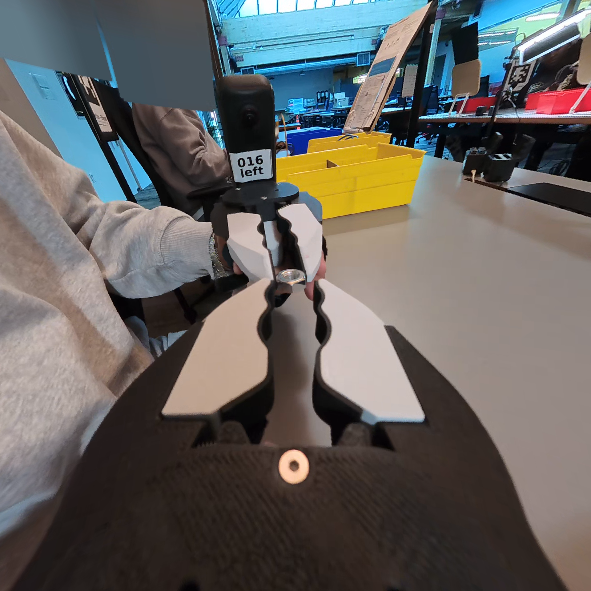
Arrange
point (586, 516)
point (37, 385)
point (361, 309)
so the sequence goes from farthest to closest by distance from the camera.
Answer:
point (37, 385) > point (586, 516) > point (361, 309)

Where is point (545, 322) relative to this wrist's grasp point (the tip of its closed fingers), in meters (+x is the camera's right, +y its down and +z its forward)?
(0.252, 0.035, 0.105)

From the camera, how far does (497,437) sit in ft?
0.570

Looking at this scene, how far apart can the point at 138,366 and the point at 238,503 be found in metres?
0.316

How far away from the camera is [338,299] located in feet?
0.364

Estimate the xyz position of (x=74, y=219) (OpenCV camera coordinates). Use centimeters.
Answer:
(-26.4, -9.1, 29.6)

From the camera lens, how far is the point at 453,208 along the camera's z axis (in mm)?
514

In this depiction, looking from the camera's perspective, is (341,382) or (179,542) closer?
(179,542)

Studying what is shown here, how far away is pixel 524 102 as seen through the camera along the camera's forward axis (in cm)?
216.0

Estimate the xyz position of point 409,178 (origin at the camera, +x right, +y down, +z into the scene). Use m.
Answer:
(0.235, -0.242, 0.512)

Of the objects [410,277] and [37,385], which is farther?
[410,277]

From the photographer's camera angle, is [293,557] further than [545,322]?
No

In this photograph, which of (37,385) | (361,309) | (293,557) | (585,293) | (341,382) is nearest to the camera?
(293,557)

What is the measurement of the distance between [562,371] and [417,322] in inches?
4.53

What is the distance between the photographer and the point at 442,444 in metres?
0.059

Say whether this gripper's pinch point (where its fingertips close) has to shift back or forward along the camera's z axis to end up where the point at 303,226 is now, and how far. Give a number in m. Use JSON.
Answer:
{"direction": "forward", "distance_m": 0.038}

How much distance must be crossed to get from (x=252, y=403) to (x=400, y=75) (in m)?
6.453

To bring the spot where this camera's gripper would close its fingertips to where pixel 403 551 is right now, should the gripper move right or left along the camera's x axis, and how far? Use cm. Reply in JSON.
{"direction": "right", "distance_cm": 1.8}

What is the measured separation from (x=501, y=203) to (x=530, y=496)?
55.2 cm

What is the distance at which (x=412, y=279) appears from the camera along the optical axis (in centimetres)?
33.2

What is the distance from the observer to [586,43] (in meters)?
1.310

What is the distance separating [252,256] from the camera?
6.30 inches

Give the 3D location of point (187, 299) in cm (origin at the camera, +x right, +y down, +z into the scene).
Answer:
(-68.3, 2.2, 157.5)

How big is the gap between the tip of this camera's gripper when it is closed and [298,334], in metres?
0.138

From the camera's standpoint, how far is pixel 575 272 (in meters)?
0.308

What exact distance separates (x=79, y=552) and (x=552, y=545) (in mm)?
213

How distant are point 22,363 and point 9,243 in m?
0.123
